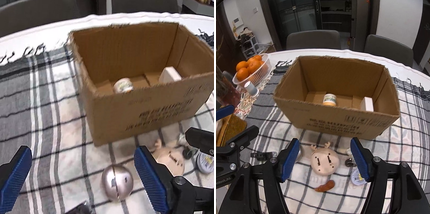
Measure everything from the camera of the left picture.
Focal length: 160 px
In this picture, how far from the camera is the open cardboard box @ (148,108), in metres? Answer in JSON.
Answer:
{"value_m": 0.219}
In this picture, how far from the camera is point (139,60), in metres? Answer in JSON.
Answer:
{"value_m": 0.341}
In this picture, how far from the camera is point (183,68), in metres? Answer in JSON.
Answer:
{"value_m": 0.329}
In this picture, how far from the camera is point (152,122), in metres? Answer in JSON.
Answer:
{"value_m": 0.271}
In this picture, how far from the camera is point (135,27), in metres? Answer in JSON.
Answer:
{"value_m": 0.269}
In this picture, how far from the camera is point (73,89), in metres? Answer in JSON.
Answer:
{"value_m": 0.366}
